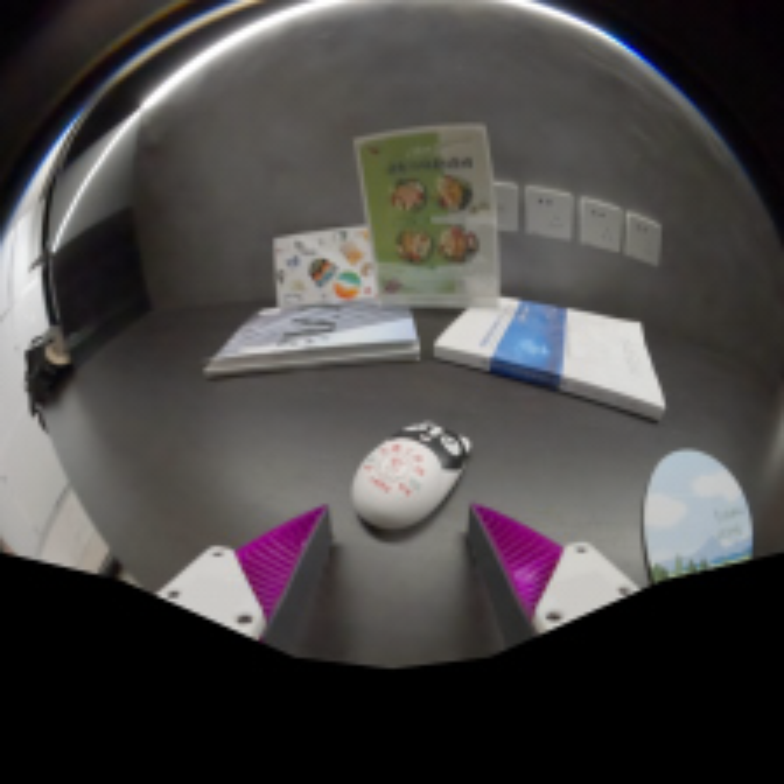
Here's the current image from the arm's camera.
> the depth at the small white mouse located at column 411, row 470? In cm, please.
19.7cm.
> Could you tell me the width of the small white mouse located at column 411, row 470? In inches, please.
2.3in.
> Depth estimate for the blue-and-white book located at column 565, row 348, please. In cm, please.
34.8cm.
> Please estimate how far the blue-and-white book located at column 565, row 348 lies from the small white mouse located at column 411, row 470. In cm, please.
28.0cm.
